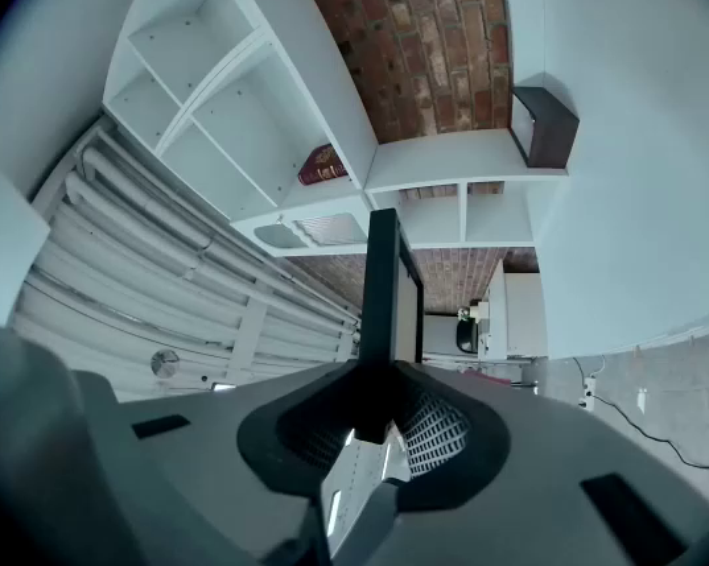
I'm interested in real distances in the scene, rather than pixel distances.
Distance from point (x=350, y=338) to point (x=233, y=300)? 2.11 meters
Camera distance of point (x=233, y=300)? 1.80 meters
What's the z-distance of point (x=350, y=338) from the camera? 3.43 meters
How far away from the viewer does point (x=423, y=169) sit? 0.43 meters
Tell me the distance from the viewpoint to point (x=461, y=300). 1.96 meters
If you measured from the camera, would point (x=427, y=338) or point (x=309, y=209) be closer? point (x=309, y=209)
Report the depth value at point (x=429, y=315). 2.64 meters
